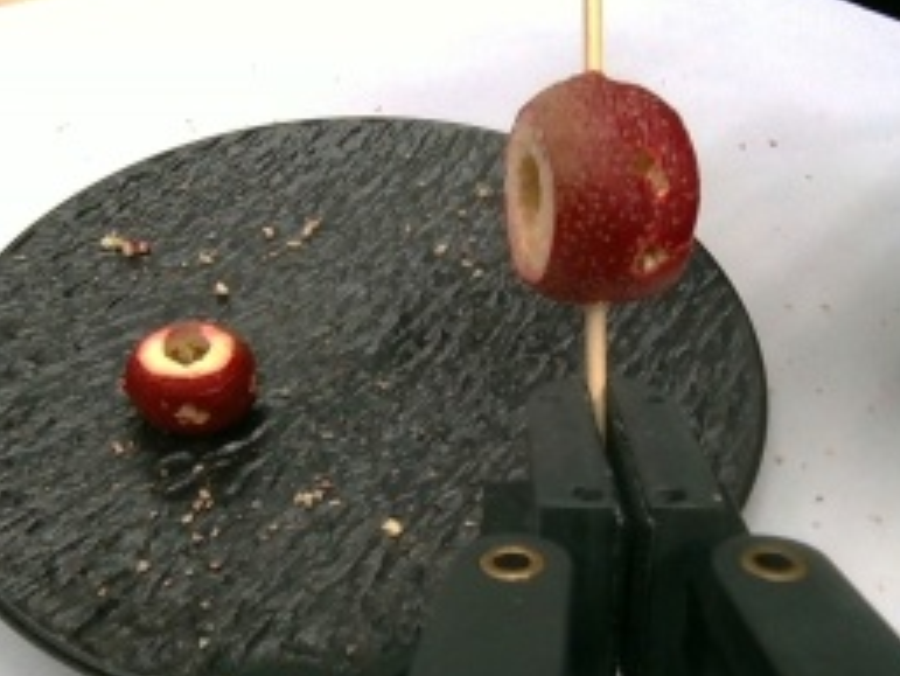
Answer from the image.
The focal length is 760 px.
Camera depth of the cored red fruit seen at (600, 152) relative to the black plate seen at (183, 558): closer.
Left/right direction to push the cored red fruit seen at (600, 152) to the smaller red fruit seen at (190, 362): left.
Horizontal move in the image needed to bring the cored red fruit seen at (600, 152) to the black plate seen at (183, 558): left.
Vertical direction of the black plate seen at (183, 558) from the smaller red fruit seen at (190, 362) in the frame: down
Sliding the smaller red fruit seen at (190, 362) over to the cored red fruit seen at (600, 152) would move it in the image in this vertical direction: up.
